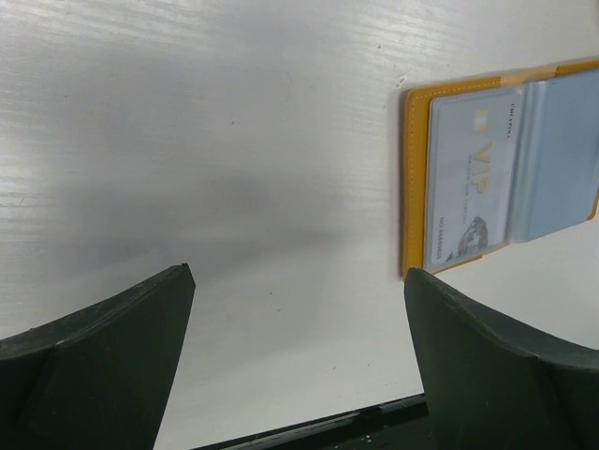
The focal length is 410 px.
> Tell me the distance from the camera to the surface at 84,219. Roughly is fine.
0.15 meters
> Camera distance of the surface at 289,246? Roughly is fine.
0.19 meters
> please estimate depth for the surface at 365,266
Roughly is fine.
0.21 meters
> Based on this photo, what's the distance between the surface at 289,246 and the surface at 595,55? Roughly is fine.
0.21 meters
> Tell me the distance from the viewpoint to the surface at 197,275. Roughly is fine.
0.18 meters
